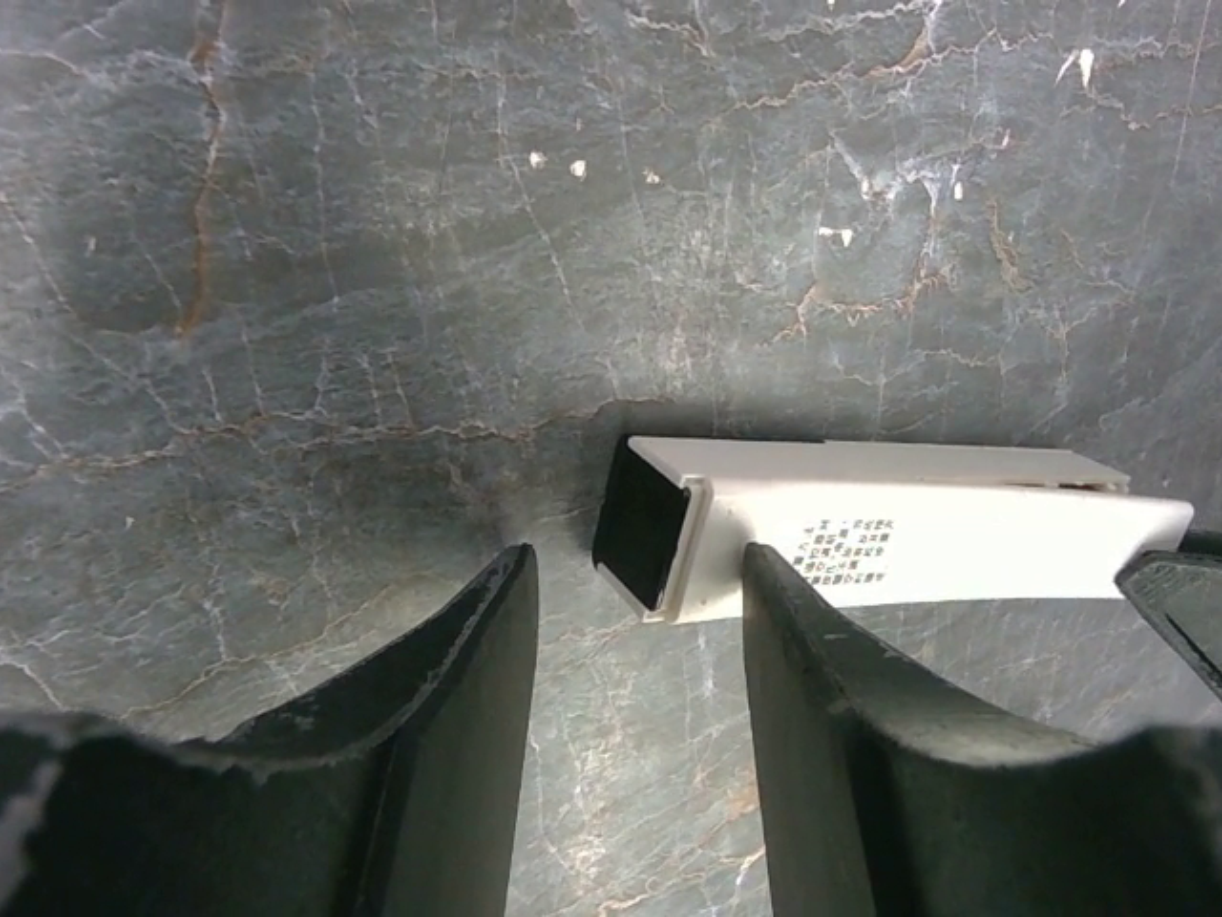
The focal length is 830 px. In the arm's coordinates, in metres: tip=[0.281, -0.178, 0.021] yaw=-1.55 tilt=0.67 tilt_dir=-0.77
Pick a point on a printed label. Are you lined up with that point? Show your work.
Printed label: pixel (839, 558)
Where the gripper would land if lowered straight down: (636, 564)
Error right in the image ~ 0.041 m
Error up in the image ~ -0.006 m
Image right, in the arm's axes = (cos(yaw), sin(yaw)) = (cos(-1.55), sin(-1.55)) = (0.021, -1.000)
Image up, in the arm's axes = (-sin(yaw), cos(yaw)) = (1.000, 0.021)
Move = error right * image right + error up * image up = 0.041 * (0.021, -1.000) + (-0.006) * (1.000, 0.021) = (-0.005, -0.041) m
Goal = tip + move = (0.281, -0.178) + (-0.005, -0.041) = (0.276, -0.219) m
Length of the move = sqrt((-0.005)**2 + (-0.041)**2) = 0.041 m
Lined up (within 0.02 m)? 0.041 >= 0.02, so no
